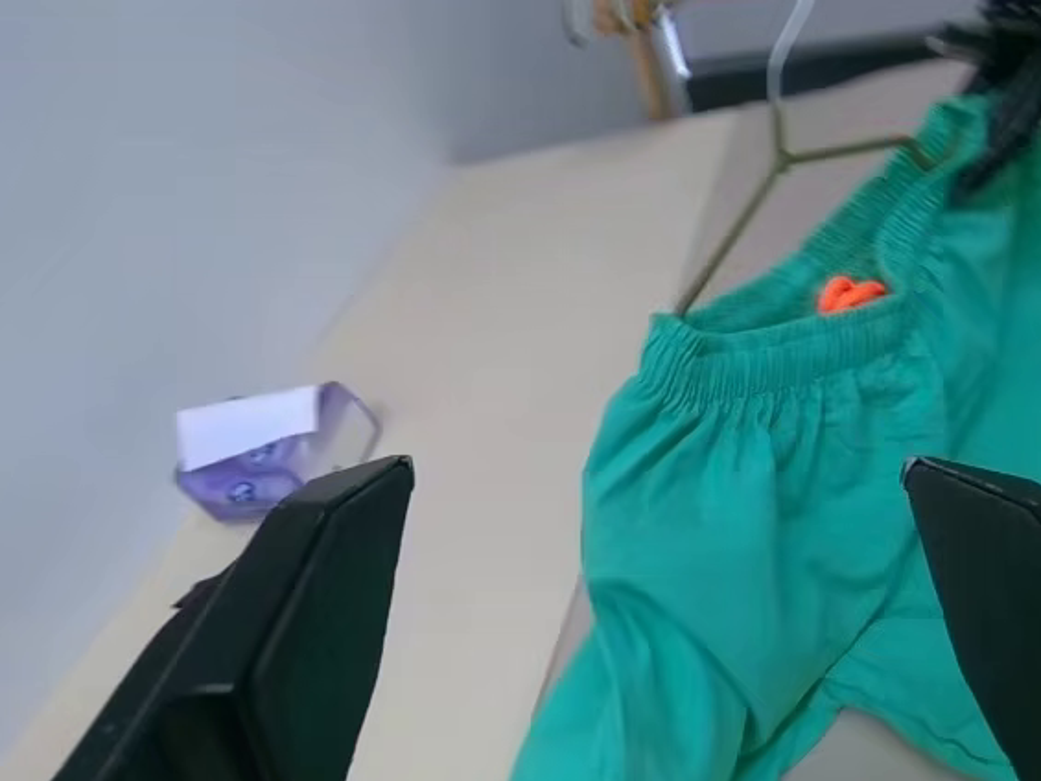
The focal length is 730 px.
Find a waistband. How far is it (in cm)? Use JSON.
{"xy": [760, 341], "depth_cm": 26.7}
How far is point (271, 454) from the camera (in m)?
0.524
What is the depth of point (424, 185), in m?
0.865
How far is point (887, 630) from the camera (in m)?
0.311
